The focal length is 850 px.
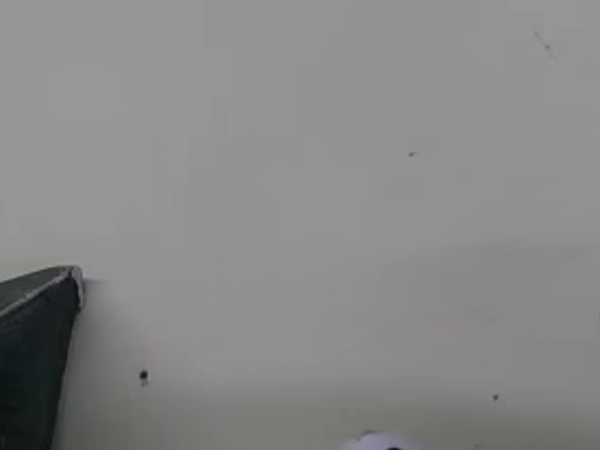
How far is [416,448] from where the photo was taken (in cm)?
9.1

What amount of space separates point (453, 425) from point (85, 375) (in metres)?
0.043

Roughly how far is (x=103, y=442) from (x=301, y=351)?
0.025 meters

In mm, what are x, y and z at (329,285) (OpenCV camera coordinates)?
(4, 8, 105)

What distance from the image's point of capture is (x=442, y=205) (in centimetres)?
11.1

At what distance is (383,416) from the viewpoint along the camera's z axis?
0.317 ft

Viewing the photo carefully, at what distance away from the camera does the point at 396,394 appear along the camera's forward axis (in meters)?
0.098

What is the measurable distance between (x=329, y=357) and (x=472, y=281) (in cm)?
2.1

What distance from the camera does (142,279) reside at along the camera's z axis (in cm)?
10.6

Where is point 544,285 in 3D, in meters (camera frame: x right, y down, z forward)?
(0.030, 0.008, 0.106)

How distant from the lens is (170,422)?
0.097m

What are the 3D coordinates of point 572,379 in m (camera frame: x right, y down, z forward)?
(0.032, 0.018, 0.100)

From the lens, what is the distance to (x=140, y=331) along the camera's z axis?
0.338 feet

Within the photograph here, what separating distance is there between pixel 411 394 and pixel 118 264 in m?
0.040

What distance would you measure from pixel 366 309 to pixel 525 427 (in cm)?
2.3

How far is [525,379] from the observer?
0.326 feet

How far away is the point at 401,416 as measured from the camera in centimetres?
9.6
